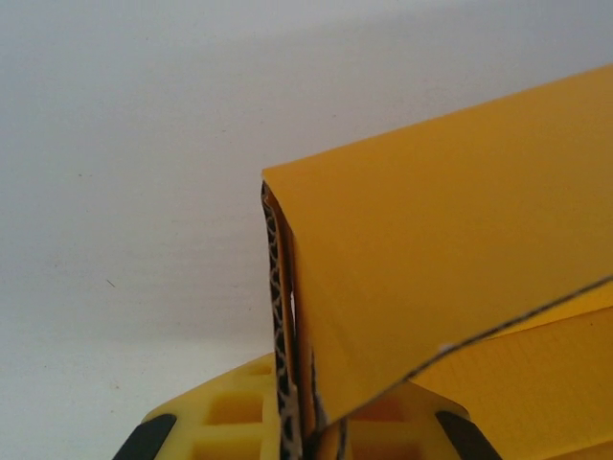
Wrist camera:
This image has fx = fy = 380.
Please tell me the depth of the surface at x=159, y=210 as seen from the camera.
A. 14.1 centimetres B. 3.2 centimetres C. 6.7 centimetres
A
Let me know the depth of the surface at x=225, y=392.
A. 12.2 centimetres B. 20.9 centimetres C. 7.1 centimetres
C
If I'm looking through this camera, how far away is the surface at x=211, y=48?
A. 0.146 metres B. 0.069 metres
A
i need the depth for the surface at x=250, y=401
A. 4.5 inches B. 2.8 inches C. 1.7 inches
B
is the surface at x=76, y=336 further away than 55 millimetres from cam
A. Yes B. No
A
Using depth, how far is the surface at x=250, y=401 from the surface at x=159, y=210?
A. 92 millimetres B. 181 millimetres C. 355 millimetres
A
